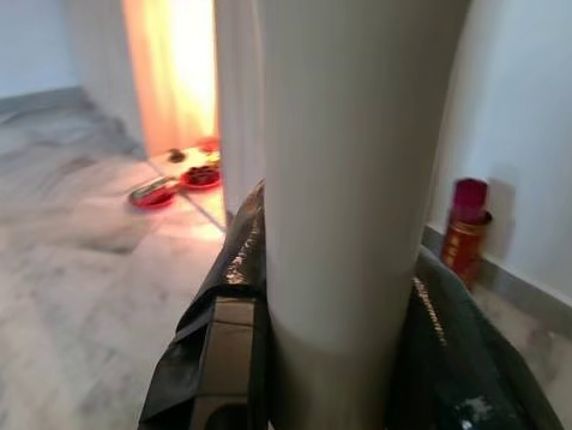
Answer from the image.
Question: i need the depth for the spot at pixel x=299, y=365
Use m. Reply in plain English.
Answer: Looking through the camera, the spot at pixel x=299, y=365 is about 0.070 metres away.

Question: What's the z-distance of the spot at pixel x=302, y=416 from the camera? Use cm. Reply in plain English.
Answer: The spot at pixel x=302, y=416 sits 7.5 centimetres from the camera.

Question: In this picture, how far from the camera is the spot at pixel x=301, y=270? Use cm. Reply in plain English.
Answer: In camera coordinates, the spot at pixel x=301, y=270 has a depth of 6.2 centimetres.

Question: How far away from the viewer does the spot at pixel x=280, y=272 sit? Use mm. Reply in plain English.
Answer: The spot at pixel x=280, y=272 lies at roughly 64 millimetres from the camera.

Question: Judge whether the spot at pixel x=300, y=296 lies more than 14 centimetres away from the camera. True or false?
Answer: false

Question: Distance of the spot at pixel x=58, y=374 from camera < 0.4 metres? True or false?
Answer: false

